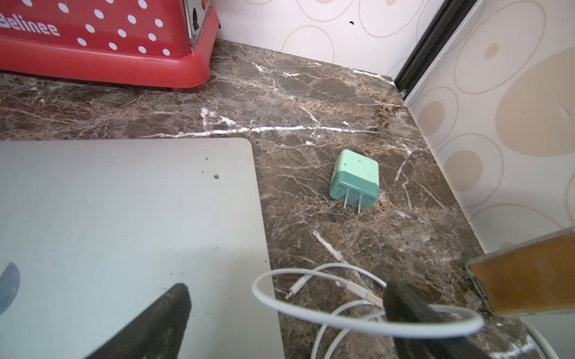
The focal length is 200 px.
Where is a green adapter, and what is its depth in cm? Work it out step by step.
Position in the image: (354, 186)
Opposite edges: (332, 173), (379, 190)
Apparent span = sqrt((379 - 332)^2 + (190 - 173)^2) = 50 px
True span ≈ 4.4 cm
Distance from the camera = focal length * true span / apparent span = 200 * 4.4 / 50 = 17.6 cm
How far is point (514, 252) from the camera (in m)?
0.15
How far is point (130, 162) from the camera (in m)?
0.16
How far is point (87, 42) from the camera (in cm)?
18.4
